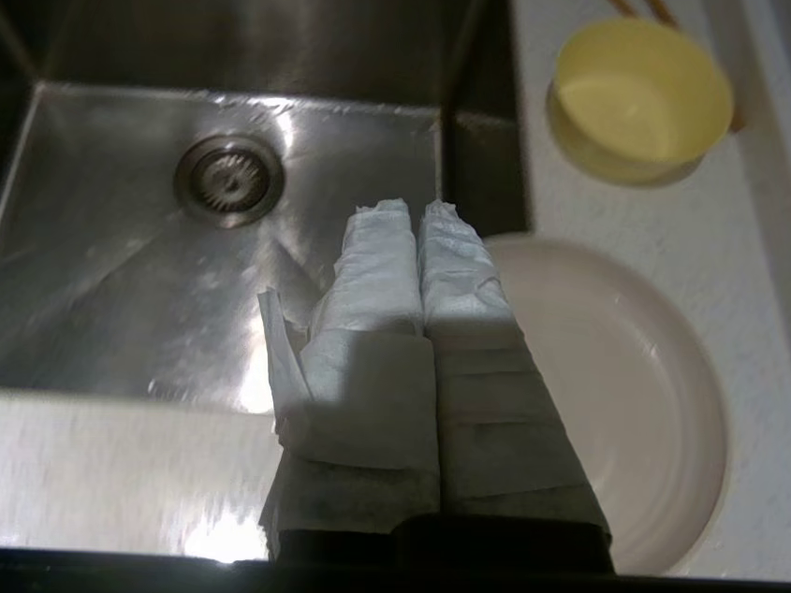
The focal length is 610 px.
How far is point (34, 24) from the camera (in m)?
0.613
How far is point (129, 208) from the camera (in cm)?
63.3
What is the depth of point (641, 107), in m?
0.439
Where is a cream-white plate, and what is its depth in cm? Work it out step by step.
Position in the image: (614, 344)
Edges: (574, 246), (694, 543)
Apparent size = sqrt((694 - 574)^2 + (543 - 246)^2) = 320 px
Physical size ≈ 16.7 cm
Distance = focal length * physical size / apparent size = 610 * 16.7 / 320 = 31.8 cm
